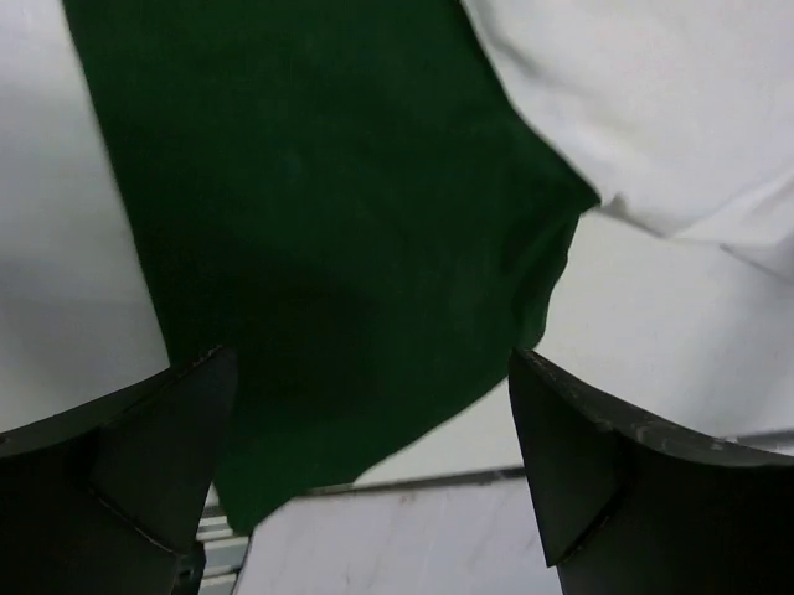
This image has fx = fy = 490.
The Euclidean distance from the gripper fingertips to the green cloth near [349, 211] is 0.074 metres.
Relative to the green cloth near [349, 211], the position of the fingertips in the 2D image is lower.
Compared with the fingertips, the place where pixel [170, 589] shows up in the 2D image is lower.
